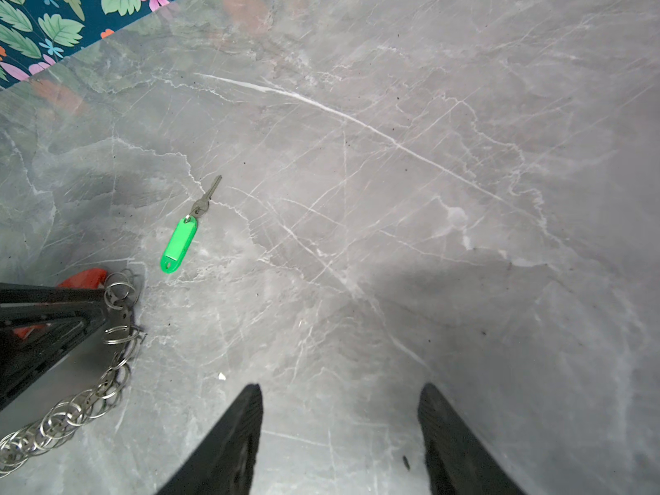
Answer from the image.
(1) Say which is nearer to the lens: the keys @ (178, 245) or the point at (441, 162). Reply in plain English.
Solution: That would be the point at (441, 162).
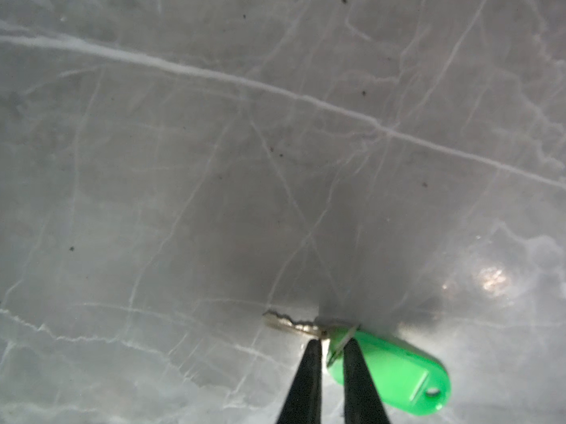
(2) Say which is nearer to the lens: the green key @ (391, 372) or the point at (469, 161). Reply in plain English.
Solution: That would be the point at (469, 161).
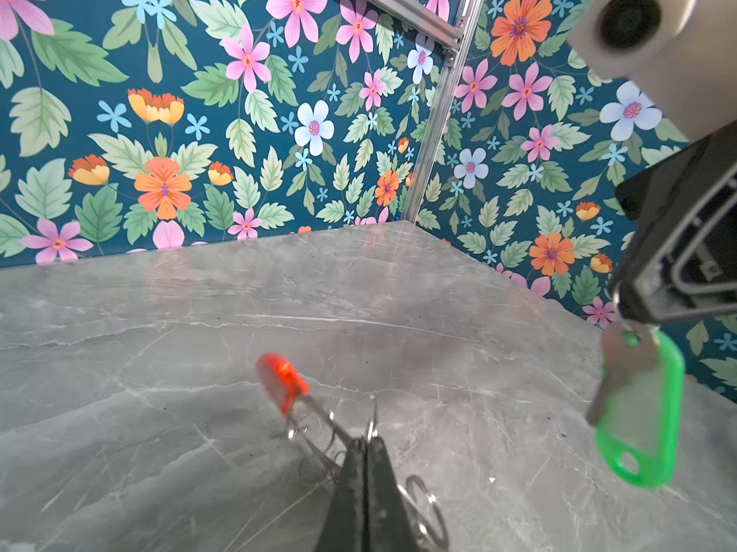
(3) Say which is nearer to the lens: the point at (694, 217) or the point at (49, 221). Reply in plain English.
Solution: That would be the point at (694, 217).
